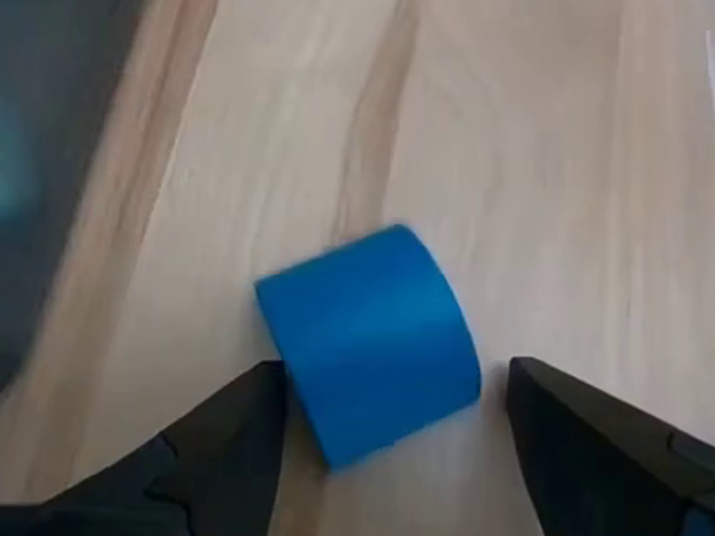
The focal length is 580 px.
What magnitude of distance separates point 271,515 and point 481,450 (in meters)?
0.04

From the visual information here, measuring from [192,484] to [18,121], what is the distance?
98mm

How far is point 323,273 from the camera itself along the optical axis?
0.340 ft

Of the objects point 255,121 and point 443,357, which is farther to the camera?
point 255,121

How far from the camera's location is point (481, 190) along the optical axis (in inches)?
4.81

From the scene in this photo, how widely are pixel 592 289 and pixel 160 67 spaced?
104 millimetres

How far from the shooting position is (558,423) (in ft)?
0.28

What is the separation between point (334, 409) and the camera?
0.09 meters

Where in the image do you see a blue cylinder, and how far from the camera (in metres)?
(370,343), 0.096 metres

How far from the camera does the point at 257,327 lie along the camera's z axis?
0.367ft

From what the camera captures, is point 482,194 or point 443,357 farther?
point 482,194

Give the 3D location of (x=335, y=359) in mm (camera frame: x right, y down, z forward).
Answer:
(-4, 15, 94)

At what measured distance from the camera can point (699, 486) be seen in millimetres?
61

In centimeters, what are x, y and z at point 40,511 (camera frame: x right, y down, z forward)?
(-2.0, 1.5, 3.5)

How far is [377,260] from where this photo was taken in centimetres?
10.3

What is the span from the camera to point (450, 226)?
4.70 inches

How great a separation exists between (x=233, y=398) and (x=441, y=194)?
0.06 meters
